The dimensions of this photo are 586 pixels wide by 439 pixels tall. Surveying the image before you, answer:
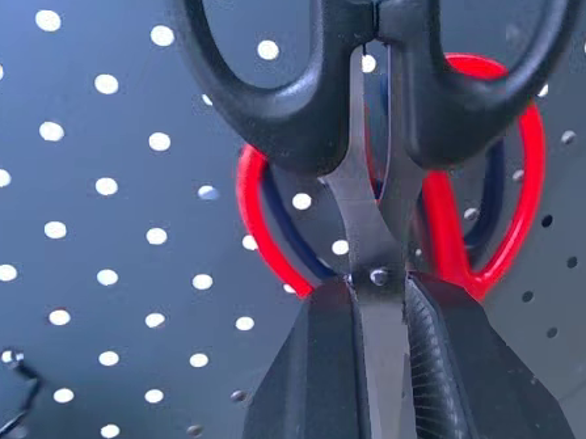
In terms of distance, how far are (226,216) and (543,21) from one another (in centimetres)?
12.5

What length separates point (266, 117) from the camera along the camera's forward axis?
0.08 meters

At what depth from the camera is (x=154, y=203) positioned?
17.7 centimetres

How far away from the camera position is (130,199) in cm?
17.5

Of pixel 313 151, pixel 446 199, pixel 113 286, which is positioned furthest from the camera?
pixel 113 286

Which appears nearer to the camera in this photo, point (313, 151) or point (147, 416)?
point (313, 151)

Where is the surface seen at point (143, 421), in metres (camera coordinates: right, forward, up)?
(-0.059, 0.205, -0.080)

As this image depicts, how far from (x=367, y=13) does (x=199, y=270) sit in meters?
0.13

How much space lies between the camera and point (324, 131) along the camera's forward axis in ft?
0.27

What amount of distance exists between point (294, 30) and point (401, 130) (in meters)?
0.10

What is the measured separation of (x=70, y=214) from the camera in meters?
0.17

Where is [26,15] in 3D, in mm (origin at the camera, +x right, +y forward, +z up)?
(-76, 157, 59)

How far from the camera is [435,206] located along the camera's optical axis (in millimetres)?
157

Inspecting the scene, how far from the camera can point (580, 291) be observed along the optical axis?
21.1cm

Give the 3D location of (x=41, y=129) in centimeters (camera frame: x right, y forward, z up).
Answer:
(-7.7, 16.7, 2.8)

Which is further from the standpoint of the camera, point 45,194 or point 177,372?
point 177,372

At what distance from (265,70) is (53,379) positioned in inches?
5.33

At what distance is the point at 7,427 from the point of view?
0.20m

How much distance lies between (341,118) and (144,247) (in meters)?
0.12

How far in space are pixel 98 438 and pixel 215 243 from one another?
0.311ft

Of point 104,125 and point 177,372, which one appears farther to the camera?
point 177,372

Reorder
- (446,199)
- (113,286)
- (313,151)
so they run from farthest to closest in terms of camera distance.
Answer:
(113,286)
(446,199)
(313,151)

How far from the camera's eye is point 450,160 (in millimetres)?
82
